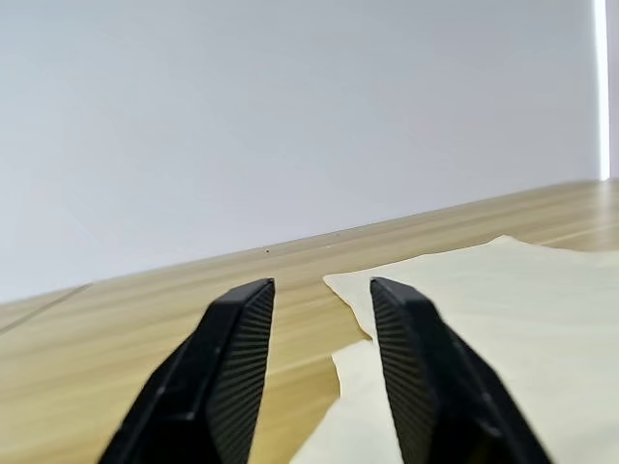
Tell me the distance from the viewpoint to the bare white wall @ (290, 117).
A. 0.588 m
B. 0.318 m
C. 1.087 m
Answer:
A. 0.588 m
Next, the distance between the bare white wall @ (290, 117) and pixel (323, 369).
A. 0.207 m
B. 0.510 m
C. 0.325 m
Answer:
B. 0.510 m
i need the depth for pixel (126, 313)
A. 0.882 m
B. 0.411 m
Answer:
B. 0.411 m
